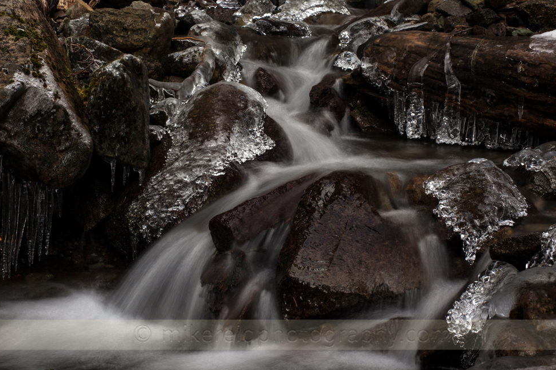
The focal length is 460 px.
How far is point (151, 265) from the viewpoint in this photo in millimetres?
4227

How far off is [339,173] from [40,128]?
8.12ft

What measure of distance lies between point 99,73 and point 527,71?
414cm

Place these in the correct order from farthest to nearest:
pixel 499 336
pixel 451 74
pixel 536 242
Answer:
pixel 451 74 → pixel 536 242 → pixel 499 336

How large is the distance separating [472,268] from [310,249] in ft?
4.05

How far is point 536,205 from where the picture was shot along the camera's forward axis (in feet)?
12.8

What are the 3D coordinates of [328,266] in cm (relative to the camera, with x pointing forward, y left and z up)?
(334, -36, -58)

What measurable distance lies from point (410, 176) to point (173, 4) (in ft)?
26.8

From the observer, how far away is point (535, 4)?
5.38 metres

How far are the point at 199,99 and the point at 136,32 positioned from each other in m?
1.74

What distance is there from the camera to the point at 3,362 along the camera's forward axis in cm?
321

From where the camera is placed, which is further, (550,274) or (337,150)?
(337,150)

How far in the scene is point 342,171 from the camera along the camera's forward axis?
160 inches

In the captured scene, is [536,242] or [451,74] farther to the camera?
[451,74]

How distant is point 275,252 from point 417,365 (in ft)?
4.31

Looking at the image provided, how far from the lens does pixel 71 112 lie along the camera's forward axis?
3820mm

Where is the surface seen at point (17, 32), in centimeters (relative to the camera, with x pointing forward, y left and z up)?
(392, 227, 133)

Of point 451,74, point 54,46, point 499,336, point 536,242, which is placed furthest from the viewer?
point 451,74

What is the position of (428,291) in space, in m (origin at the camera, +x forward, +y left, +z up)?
(3.48, -1.10, -0.78)

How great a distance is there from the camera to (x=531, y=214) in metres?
3.77

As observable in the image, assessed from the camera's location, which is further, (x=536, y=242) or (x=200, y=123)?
(x=200, y=123)

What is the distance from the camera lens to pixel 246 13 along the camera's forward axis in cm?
972

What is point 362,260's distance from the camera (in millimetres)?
3408
